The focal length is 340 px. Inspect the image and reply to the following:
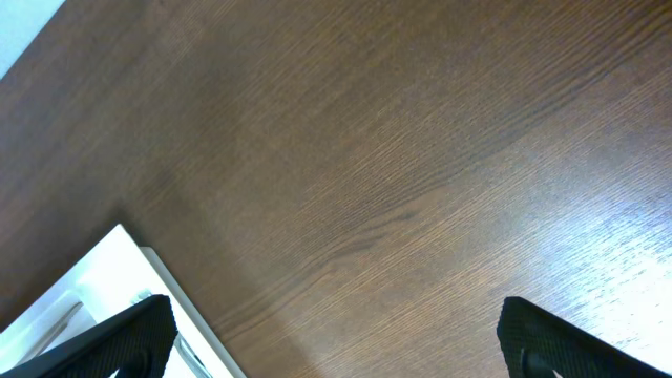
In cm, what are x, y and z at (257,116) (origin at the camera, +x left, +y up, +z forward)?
(7.6, 7.3, 34.6)

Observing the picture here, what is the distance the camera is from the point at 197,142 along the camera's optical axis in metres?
0.362

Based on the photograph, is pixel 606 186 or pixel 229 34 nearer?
pixel 606 186

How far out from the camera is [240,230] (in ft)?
1.182

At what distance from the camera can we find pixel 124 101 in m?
0.376

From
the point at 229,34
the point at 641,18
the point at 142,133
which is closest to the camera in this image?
the point at 641,18

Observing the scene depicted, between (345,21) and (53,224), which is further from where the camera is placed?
(53,224)

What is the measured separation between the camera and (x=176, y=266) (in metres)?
0.380

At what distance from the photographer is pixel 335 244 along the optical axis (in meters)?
0.340

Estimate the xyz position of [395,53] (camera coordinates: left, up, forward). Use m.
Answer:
(-0.057, 0.124, 0.313)

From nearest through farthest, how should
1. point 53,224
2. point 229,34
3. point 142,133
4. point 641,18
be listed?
point 641,18
point 229,34
point 142,133
point 53,224

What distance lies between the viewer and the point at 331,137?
332 millimetres

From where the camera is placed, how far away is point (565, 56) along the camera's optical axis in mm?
285

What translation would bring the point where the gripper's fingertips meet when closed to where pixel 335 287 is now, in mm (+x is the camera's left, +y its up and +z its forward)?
(-3, -66, 250)

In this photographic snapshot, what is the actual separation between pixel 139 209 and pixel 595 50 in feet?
1.544

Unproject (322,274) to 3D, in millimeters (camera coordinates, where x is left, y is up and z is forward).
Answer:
(10, -88, 346)

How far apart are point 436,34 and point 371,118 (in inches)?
3.68

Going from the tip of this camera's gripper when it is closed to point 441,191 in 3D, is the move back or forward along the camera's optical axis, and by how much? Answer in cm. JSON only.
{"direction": "forward", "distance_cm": 22.1}

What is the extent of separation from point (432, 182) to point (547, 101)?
0.389 feet

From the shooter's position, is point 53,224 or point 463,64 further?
point 53,224

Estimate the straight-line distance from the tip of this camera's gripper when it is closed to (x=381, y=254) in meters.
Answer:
0.244

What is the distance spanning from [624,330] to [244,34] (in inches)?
17.50

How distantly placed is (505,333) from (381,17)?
296 millimetres

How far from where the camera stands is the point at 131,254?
0.334m

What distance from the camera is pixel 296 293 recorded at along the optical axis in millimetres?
354

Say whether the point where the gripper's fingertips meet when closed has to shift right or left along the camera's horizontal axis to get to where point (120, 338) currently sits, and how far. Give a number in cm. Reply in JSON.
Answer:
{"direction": "left", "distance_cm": 4.5}

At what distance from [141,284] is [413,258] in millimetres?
293
